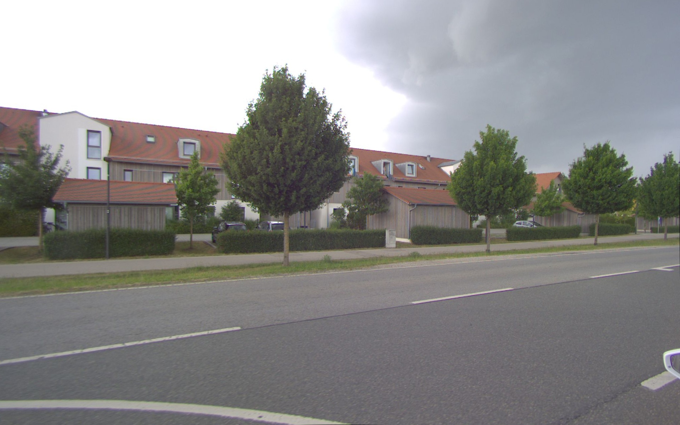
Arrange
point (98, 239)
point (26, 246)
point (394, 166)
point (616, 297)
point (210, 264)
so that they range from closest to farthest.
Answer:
1. point (616, 297)
2. point (210, 264)
3. point (98, 239)
4. point (26, 246)
5. point (394, 166)

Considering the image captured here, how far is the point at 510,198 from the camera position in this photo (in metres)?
18.0

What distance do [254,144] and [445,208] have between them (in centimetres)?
1922

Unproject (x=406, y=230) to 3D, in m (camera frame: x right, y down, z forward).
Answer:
(4.69, 1.06, 25.79)

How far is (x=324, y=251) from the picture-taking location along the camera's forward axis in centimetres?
1846

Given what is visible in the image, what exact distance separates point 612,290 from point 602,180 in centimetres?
2140

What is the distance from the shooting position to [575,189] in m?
26.2

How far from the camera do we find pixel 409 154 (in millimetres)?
50556

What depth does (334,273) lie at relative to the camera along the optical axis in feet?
29.6

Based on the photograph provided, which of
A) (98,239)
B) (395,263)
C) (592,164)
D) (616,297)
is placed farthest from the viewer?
(592,164)

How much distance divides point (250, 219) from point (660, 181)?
3685 centimetres

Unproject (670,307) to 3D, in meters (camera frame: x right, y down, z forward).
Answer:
(5.56, 1.51, 5.91)

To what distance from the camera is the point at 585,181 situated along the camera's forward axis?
2459 centimetres

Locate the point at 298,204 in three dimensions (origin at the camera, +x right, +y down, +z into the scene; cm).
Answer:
(-162, -37, 1273)

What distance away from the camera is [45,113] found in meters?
26.7

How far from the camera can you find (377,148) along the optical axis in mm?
48303

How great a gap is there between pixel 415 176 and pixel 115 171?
32419 mm

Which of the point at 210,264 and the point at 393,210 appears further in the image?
the point at 393,210

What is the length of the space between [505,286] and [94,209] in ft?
59.0

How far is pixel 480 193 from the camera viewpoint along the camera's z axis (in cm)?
1830

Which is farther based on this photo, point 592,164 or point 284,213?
point 592,164

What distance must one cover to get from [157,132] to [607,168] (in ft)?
123

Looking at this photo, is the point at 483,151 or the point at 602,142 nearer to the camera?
the point at 483,151
